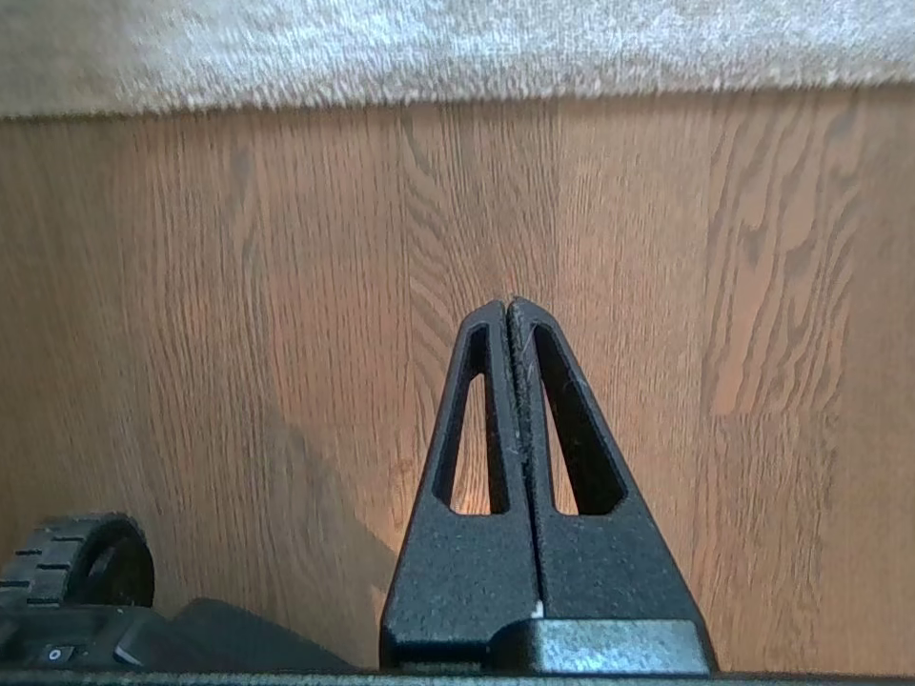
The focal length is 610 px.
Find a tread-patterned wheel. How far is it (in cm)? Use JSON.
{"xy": [80, 565], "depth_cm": 46.6}
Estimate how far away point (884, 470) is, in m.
0.540
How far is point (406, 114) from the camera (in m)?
0.490
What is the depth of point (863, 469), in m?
0.539
